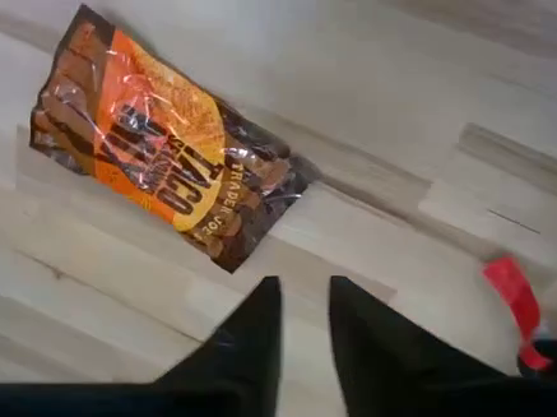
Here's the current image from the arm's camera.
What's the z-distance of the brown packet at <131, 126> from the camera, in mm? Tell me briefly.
The z-distance from the camera to the brown packet at <131, 126> is 186 millimetres.
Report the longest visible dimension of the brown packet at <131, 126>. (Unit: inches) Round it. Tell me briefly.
A ruler laid along the brown packet at <131, 126> would read about 5 inches.
